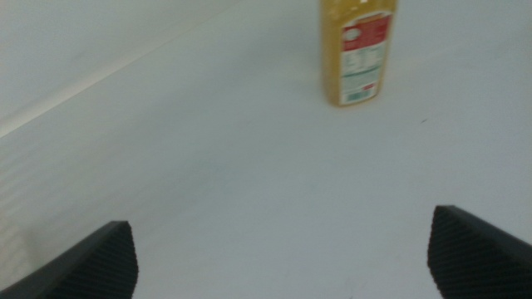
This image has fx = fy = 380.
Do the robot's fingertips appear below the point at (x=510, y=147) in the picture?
Yes.
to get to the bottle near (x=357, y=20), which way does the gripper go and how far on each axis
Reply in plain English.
In the end effector's own frame, reaching the bottle takes a move of 7.3 cm right, 5.5 cm up and 22.9 cm forward.
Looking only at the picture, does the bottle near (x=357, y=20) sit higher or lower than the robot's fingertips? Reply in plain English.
In the picture, the bottle near (x=357, y=20) appears higher than the robot's fingertips.
